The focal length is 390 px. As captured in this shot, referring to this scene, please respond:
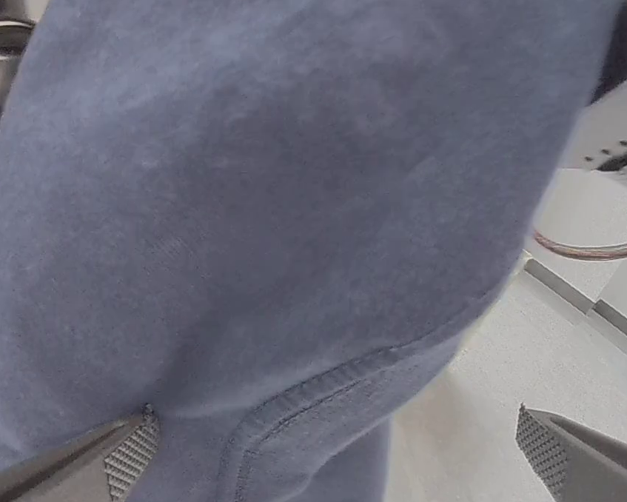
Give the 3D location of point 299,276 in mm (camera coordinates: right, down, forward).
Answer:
(-3, 5, 80)

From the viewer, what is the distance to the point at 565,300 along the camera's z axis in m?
2.02

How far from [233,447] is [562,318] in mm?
2050

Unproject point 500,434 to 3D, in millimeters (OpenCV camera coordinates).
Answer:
(414, 419, 764)

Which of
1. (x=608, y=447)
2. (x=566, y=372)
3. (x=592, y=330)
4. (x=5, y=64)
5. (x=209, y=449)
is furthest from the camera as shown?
(x=592, y=330)

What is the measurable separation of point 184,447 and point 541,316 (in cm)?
183.5

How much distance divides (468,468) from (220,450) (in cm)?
73.1

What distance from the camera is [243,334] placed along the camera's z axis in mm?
83

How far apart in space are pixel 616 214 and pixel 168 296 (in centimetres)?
243.4

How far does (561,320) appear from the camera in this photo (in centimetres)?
164.8

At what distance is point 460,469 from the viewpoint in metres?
0.63

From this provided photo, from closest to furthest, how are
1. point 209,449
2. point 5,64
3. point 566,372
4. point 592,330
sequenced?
point 209,449
point 5,64
point 566,372
point 592,330

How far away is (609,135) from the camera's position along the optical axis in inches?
2.71

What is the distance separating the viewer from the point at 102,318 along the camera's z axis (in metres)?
0.08

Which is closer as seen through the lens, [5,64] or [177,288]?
[177,288]

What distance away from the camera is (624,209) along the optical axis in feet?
5.74

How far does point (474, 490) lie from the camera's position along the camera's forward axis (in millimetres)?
599

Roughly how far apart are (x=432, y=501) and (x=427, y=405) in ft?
0.78

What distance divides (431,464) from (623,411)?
101.8 centimetres

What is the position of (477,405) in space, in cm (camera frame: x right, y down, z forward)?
(38.5, 37.1, 83.6)

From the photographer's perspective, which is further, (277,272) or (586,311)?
(586,311)

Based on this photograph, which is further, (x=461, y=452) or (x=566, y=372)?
(x=566, y=372)

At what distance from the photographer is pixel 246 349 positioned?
0.275 feet
